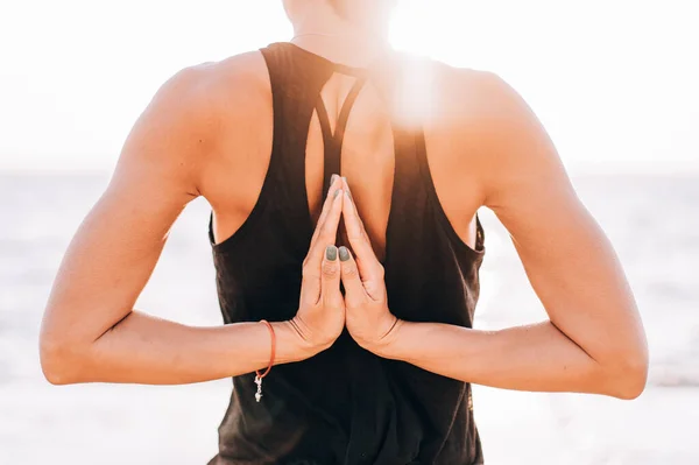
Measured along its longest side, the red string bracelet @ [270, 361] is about 80 mm.
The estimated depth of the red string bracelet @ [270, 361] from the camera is 1154 mm.
